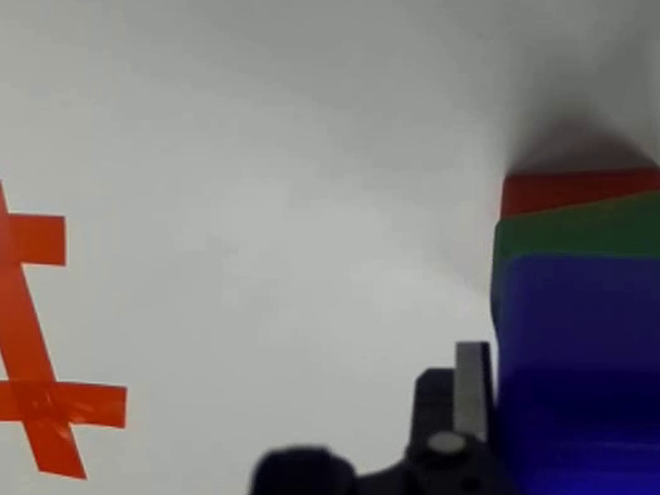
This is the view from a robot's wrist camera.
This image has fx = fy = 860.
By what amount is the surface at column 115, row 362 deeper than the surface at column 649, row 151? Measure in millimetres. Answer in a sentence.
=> The depth offset of the surface at column 115, row 362 relative to the surface at column 649, row 151 is 70 mm.
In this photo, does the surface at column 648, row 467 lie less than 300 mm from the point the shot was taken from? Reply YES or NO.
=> YES
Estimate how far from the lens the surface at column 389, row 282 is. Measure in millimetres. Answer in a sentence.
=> Measured from the camera, the surface at column 389, row 282 is 290 mm away.
